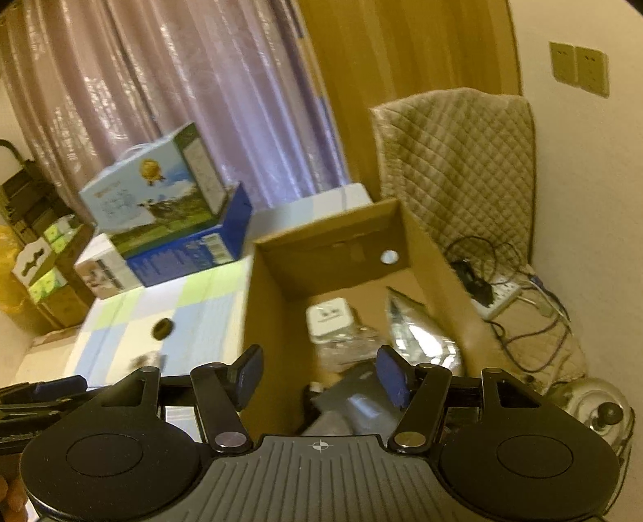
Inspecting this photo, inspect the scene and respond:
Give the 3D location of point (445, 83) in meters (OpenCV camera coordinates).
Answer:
(0.286, -0.417, 0.584)

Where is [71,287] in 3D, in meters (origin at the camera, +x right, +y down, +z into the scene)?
(-1.130, 0.102, 1.039)

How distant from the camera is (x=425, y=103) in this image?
1.914ft

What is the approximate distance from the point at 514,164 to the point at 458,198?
18.5cm

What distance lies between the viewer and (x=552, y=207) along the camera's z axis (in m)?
0.614

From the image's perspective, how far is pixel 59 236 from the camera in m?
1.187

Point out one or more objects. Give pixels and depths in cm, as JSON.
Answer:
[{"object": "white plug adapter", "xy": [331, 317], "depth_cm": 40.4}, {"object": "dark flat box", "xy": [341, 400], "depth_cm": 29.1}]

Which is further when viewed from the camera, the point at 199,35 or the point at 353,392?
the point at 199,35

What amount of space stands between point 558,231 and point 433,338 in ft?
1.972

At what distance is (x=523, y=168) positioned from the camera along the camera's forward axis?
0.638 metres

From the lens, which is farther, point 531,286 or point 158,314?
point 531,286

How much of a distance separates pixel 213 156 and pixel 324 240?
1.325 meters

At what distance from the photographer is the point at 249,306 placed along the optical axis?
0.331 meters

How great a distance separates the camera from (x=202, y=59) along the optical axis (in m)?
1.177

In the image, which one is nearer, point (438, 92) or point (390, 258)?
point (390, 258)

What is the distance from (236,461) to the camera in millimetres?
48

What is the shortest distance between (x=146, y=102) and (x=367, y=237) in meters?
1.481

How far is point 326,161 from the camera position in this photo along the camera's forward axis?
1511 mm
